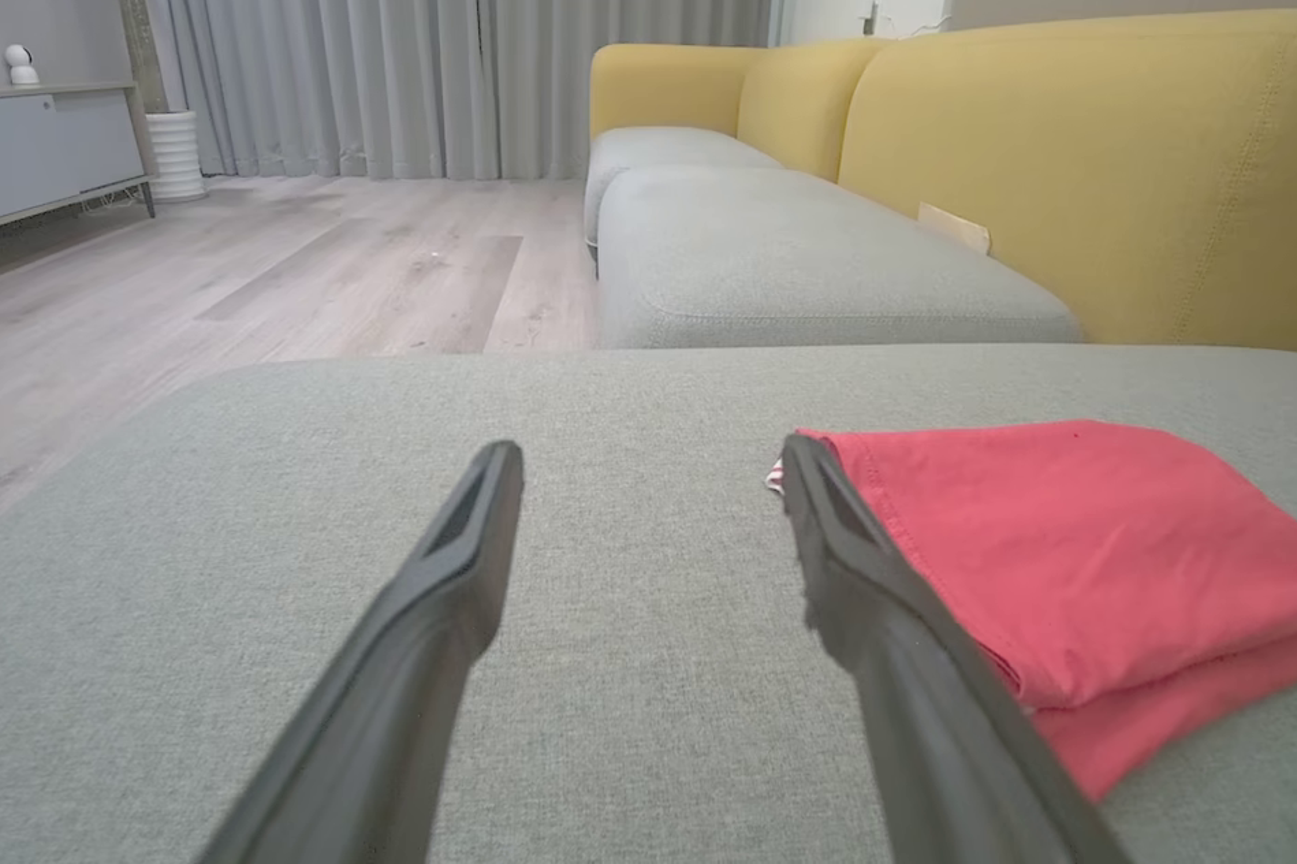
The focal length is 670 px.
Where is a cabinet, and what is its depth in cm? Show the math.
Position in the image: (28, 145)
Endpoints: (18, 95), (43, 204)
Size in pixels = sqrt((43 - 18)**2 + (204 - 95)**2) = 112 px
Physical size ~ 32.0 cm
Depth = focal length * physical size / size in pixels = 670 * 32.0 / 112 = 191.4 cm
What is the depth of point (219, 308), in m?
1.672
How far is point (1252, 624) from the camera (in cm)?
23.1
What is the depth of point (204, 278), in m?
1.898
